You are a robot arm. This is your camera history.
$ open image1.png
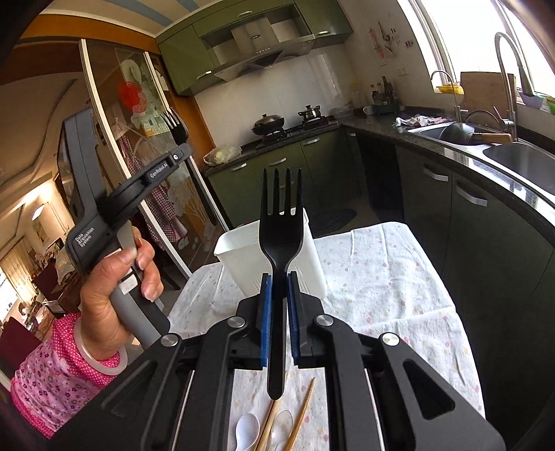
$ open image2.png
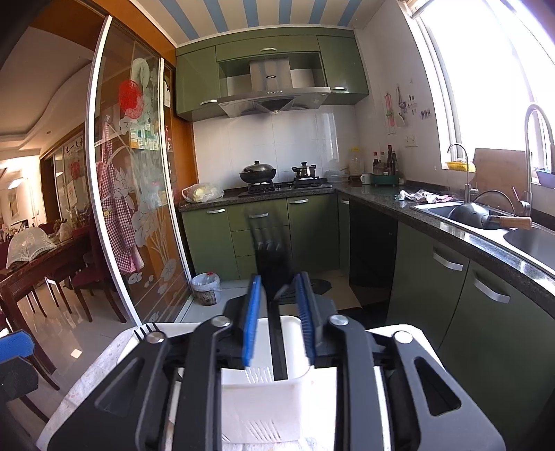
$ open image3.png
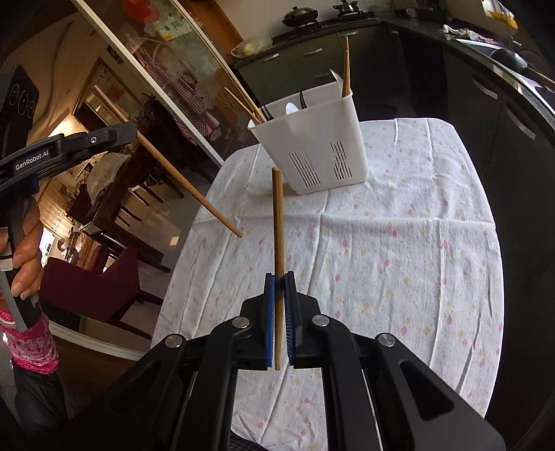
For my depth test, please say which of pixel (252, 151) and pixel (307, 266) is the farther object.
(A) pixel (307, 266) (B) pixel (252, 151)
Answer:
(B)
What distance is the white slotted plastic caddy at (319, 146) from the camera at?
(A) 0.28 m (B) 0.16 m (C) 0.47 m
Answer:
(A)
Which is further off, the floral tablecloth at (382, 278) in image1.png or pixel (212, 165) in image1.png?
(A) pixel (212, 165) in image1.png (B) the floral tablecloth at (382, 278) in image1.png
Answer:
(A)
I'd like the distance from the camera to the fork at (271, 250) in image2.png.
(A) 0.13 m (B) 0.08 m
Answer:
(A)
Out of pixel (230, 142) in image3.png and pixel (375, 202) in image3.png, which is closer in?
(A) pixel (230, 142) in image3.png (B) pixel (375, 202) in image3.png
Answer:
(B)
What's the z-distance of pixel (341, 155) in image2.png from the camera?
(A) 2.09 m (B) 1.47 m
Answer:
(A)
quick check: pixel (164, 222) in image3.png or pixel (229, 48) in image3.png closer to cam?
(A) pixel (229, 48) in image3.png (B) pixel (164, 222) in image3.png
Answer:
(A)
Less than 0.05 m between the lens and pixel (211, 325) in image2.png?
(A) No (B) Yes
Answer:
(A)
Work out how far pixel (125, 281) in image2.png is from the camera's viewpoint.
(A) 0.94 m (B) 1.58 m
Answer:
(A)
